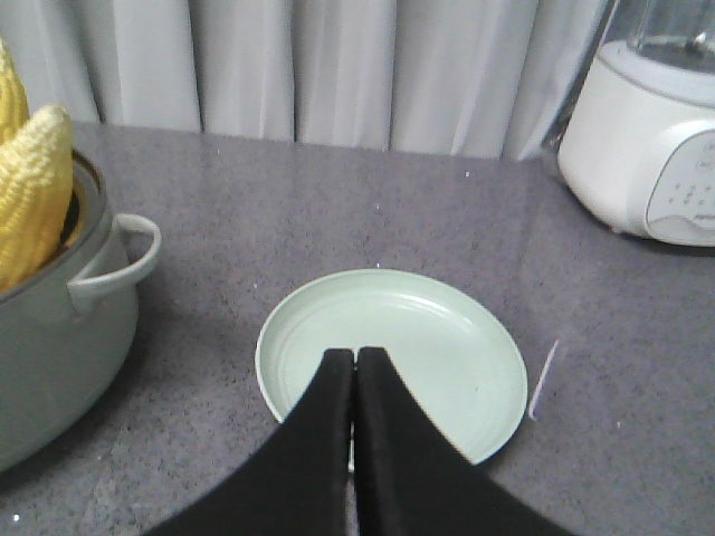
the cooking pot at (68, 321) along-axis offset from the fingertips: 184 mm.
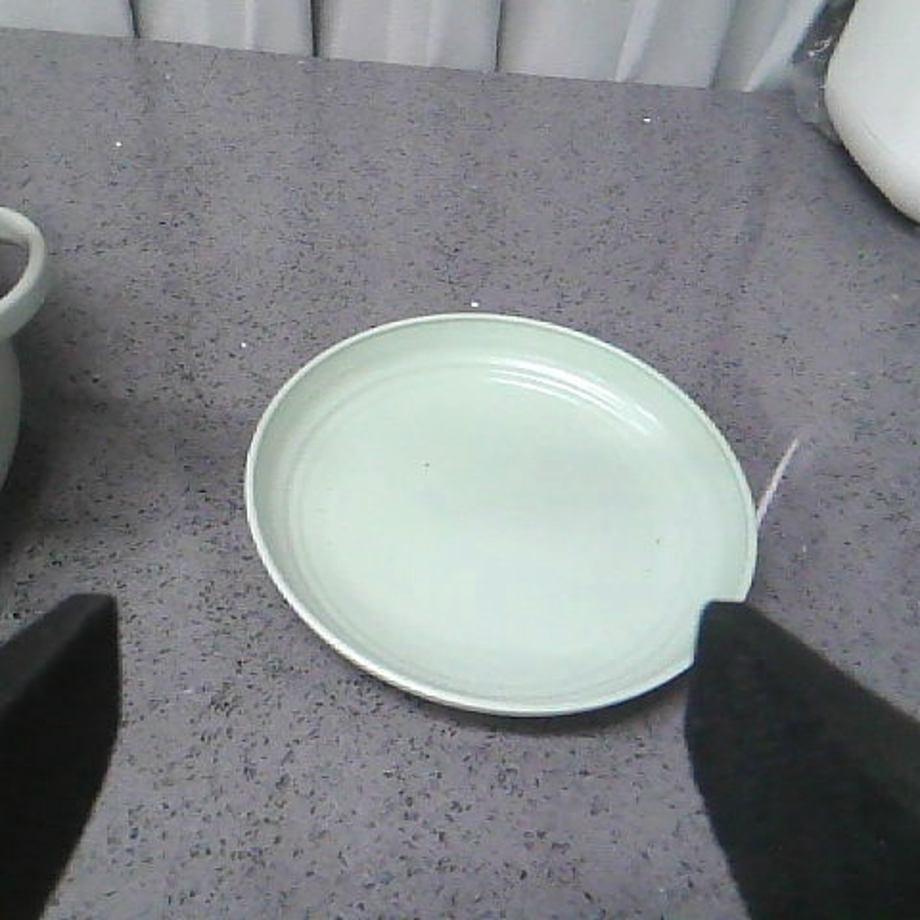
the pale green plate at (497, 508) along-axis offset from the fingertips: 254 mm.
